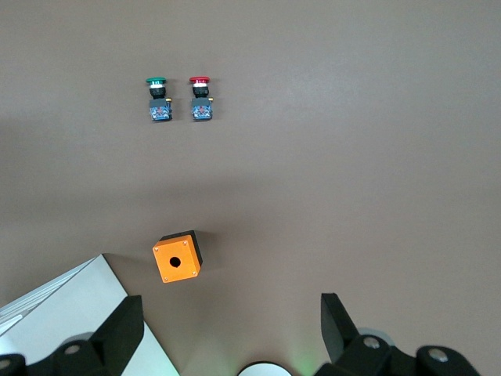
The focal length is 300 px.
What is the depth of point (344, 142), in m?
0.608
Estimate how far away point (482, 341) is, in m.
0.691
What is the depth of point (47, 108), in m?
0.605
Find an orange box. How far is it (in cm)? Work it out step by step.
Location: (176, 251)
Edge pixels: (157, 263), (199, 251)
Span in the image = √((199 − 157)² + (263 − 251)²) = 44 px
Real span ≈ 8.6 cm
Depth = focal length × real span / span in the image = 300 × 8.6 / 44 = 58.6 cm
